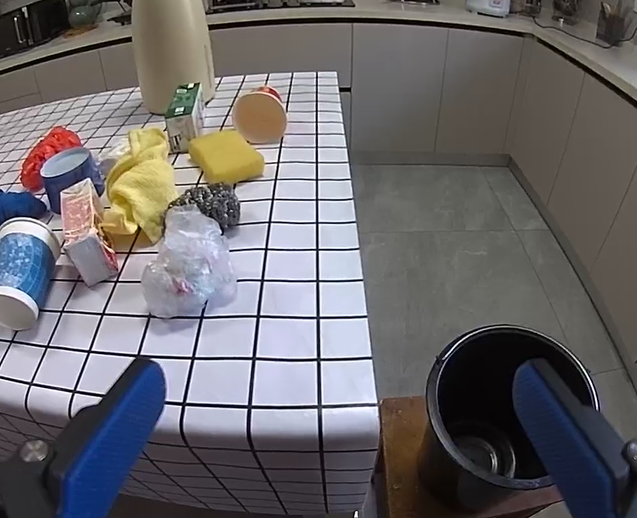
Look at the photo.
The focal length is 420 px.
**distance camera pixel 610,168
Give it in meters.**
1.186

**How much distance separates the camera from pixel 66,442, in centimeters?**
7.1

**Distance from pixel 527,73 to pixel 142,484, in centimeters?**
207.5

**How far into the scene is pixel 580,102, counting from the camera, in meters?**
1.300

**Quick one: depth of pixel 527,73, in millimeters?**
1657

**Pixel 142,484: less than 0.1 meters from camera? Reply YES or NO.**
NO

